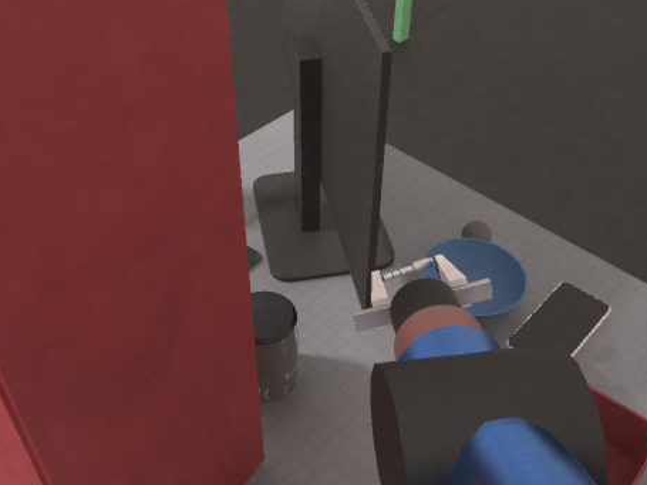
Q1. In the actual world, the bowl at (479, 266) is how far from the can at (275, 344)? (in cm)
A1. 34.3

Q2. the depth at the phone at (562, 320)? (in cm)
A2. 93.3

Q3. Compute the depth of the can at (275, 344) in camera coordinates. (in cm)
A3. 78.2

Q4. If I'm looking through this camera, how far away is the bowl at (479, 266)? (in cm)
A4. 99.8

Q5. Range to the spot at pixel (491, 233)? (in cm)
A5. 101.4

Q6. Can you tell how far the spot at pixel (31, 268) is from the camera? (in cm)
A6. 38.6

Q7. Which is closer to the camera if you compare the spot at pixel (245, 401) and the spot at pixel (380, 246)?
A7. spot at pixel (245, 401)

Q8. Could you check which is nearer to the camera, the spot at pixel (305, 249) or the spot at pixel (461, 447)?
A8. spot at pixel (461, 447)

